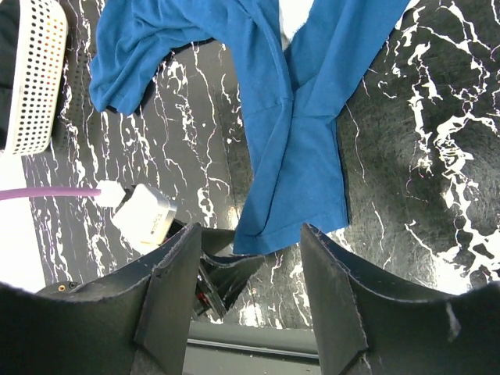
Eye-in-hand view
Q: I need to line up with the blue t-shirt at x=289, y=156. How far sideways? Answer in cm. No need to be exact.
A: right by 5
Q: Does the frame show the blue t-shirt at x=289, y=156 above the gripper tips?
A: yes
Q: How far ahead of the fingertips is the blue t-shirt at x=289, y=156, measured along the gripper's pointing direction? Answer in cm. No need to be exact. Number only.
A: 18
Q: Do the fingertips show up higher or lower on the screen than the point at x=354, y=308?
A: higher
